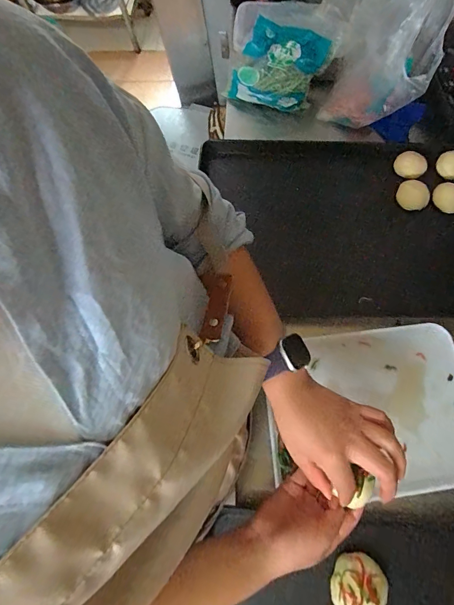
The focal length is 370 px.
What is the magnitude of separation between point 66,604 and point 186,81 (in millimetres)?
1415

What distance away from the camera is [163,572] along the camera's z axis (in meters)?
0.288

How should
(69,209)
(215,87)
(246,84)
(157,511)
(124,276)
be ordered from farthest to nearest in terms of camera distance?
(215,87) → (246,84) → (157,511) → (124,276) → (69,209)

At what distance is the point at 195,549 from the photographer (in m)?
0.441

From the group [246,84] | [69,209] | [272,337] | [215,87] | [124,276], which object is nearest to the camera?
[69,209]

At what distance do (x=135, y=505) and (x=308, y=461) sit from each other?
0.752ft

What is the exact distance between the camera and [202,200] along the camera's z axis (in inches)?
14.30

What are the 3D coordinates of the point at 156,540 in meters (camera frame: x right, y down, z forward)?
(-0.043, 0.161, 0.301)

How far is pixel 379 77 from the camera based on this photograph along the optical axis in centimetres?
65.4

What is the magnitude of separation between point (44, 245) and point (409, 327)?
58.4 centimetres

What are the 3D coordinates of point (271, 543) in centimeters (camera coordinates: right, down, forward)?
(5.5, 24.7, 43.6)

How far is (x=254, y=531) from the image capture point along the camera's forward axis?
0.447m

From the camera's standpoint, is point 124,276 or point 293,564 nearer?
point 124,276

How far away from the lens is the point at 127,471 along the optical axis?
231mm

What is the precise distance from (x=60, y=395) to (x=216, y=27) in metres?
1.148

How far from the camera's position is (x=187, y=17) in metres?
0.990

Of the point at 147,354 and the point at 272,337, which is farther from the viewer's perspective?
the point at 272,337

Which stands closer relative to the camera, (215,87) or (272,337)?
(272,337)

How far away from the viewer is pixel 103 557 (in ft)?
0.733

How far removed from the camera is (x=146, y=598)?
0.277 metres

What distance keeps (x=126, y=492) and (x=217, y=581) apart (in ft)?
0.846

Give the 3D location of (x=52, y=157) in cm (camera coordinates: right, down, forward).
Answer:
(-8.3, -7.4, 18.6)

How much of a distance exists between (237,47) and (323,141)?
28.2 cm
